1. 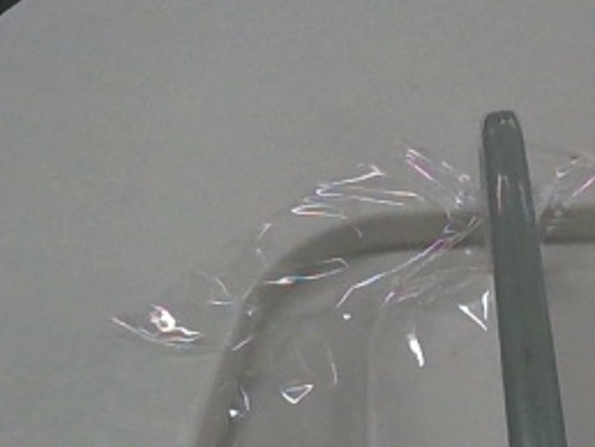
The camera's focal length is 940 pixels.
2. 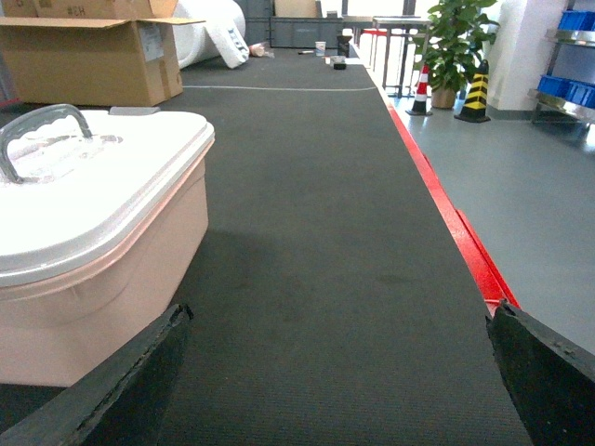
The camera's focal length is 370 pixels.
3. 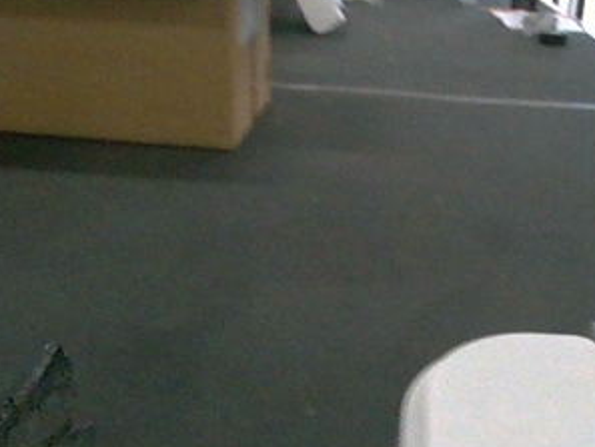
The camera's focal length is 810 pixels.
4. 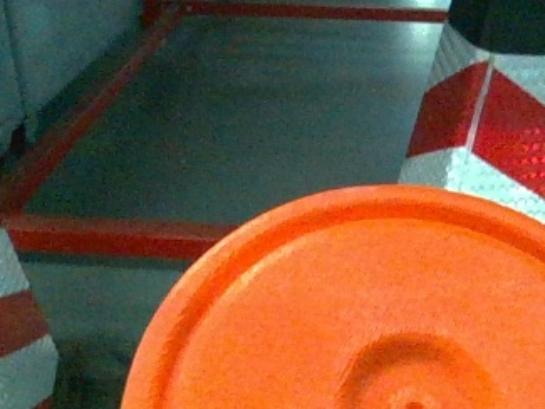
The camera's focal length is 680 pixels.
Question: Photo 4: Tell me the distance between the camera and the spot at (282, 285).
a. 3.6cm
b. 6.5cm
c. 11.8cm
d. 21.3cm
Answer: b

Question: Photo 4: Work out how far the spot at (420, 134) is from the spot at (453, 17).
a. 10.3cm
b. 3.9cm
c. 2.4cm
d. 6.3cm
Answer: a

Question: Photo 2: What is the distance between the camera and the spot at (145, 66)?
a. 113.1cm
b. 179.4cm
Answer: a

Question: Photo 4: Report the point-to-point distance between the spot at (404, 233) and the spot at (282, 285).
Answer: 1.3cm

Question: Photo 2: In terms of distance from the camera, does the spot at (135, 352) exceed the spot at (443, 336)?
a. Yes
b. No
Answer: b

